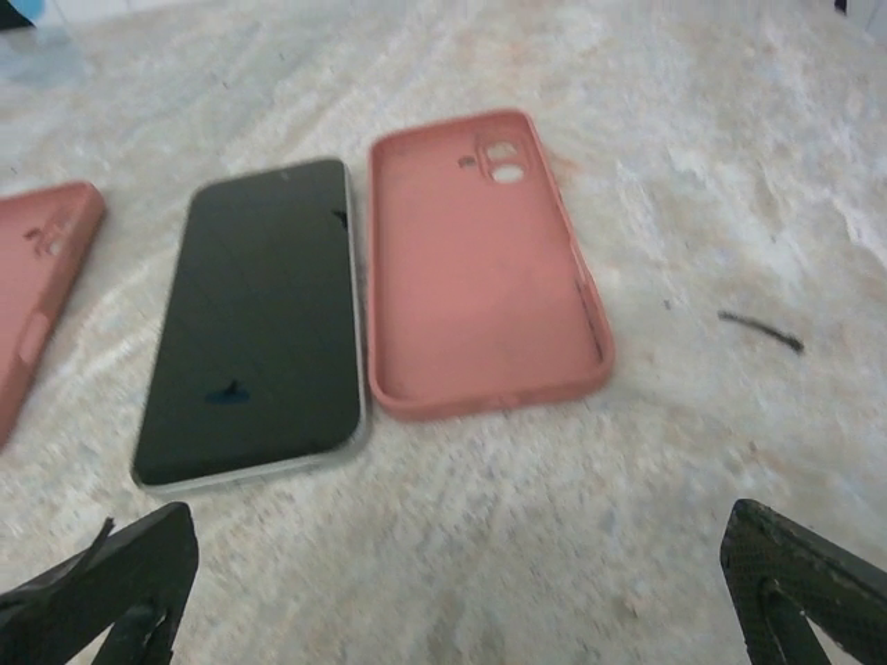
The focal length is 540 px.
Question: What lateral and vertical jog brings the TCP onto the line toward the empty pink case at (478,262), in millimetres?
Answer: right 8, up 8

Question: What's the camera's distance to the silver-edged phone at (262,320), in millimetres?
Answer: 185

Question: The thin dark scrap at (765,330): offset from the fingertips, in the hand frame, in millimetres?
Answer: right 96, up 0, forward 82

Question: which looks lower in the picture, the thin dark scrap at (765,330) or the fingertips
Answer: the fingertips

